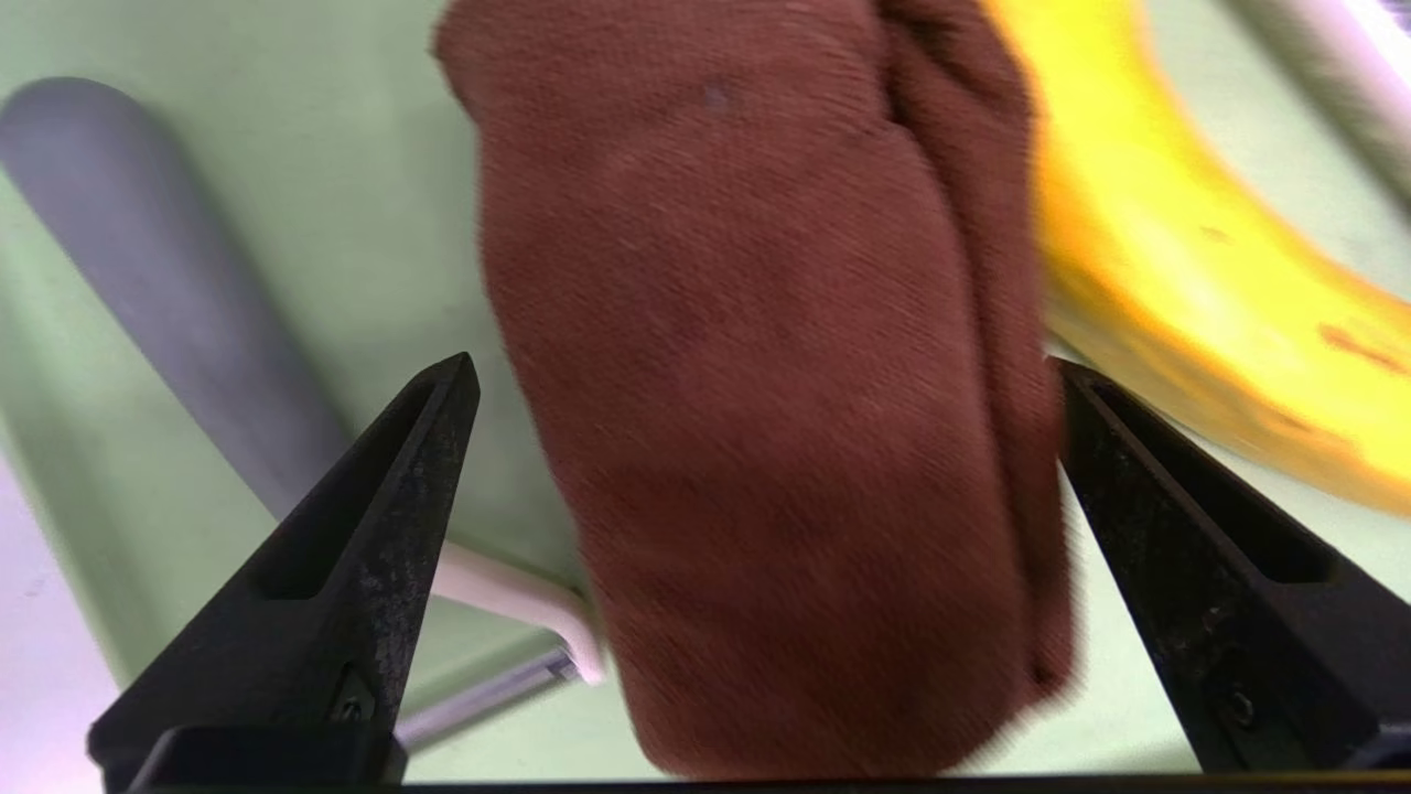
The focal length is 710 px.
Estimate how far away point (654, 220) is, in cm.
8.9
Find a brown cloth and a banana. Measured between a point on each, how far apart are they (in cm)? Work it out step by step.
Brown cloth: pixel (762, 260), depth ≈ 8.9 cm
Banana: pixel (1207, 307), depth ≈ 11.2 cm
Gap in the image plane ≈ 7.3 cm
Depth gap = 11.2 - 8.9 = 2.3 cm
Total distance = √(gap in the image plane² + depth gap²) = √(7.3² + 2.3²) = 7.7 cm
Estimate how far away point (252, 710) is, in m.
0.061
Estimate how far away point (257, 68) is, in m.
0.132
